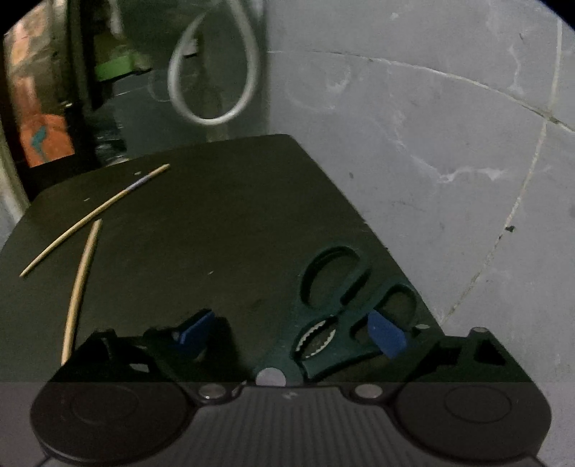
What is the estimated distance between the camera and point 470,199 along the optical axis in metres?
0.141

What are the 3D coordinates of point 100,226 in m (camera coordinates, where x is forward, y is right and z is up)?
(0.231, -0.204, 0.026)

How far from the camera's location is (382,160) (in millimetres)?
226

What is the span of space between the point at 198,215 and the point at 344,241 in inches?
5.41

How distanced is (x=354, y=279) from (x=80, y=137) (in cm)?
166.1

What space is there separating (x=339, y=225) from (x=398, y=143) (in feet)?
0.292

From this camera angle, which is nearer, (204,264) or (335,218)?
(204,264)

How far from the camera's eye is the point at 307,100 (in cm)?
35.6

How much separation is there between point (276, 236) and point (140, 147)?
3.382ft

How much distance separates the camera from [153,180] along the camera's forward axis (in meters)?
0.306

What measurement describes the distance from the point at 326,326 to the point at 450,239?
0.108 metres

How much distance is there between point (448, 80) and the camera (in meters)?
0.124

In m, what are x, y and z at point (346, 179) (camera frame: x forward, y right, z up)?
(0.302, 0.065, 0.085)

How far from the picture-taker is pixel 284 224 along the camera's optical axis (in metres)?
0.230

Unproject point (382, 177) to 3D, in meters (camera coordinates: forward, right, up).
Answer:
(0.234, 0.085, 0.069)

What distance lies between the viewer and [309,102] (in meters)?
0.351

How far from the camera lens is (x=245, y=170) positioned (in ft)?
1.022

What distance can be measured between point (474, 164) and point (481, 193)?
18 millimetres

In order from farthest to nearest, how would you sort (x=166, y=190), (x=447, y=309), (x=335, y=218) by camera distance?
(x=166, y=190), (x=335, y=218), (x=447, y=309)

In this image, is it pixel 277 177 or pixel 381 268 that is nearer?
pixel 381 268

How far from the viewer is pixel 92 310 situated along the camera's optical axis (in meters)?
0.159

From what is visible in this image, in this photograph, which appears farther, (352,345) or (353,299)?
(353,299)

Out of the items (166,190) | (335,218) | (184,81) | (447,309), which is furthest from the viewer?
(184,81)
